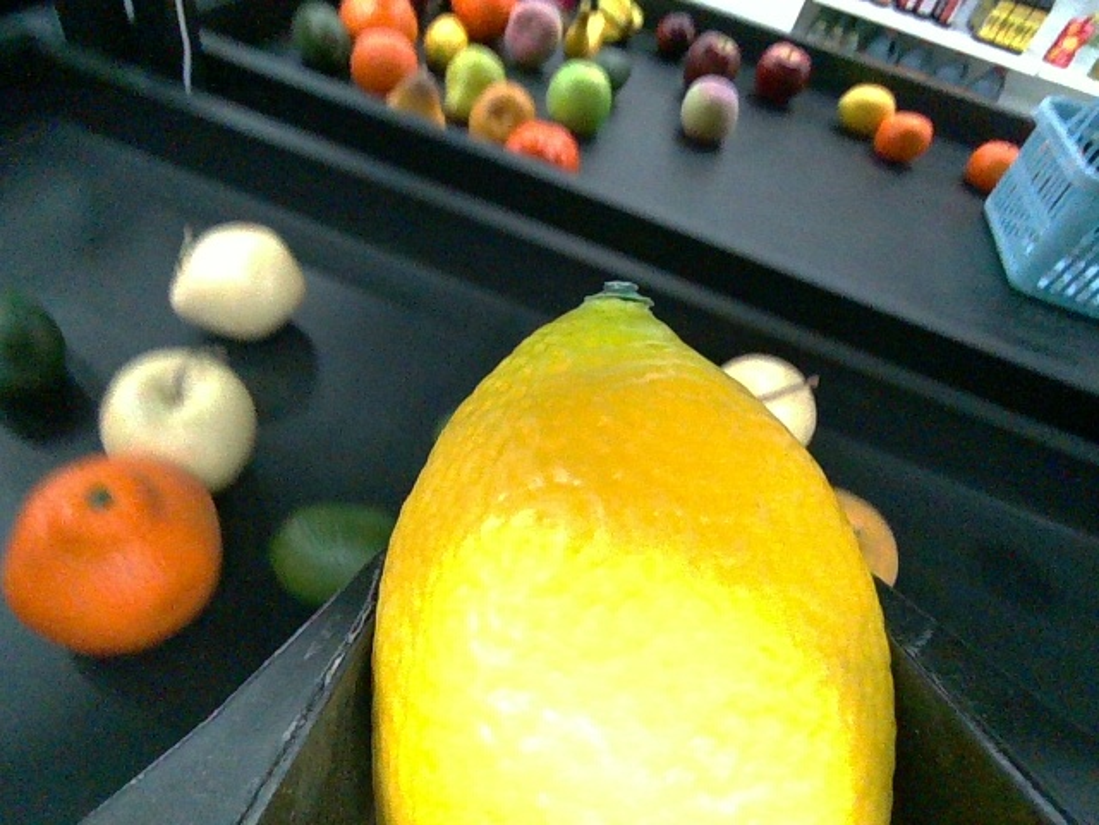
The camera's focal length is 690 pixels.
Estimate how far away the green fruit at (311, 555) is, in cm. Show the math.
True span ≈ 6.1 cm
Edges: (280, 585), (364, 506)
Span in pixels = √((364 - 280)² + (585 - 506)²) = 115 px
Depth = focal length × true span / span in pixels = 690 × 6.1 / 115 = 36.6 cm
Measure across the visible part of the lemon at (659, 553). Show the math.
True span ≈ 5.2 cm
Edges: (388, 553), (859, 553)
Span in pixels = 859 - 388 = 471 px
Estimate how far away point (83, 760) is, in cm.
31.9
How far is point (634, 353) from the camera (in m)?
0.08
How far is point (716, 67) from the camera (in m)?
1.00
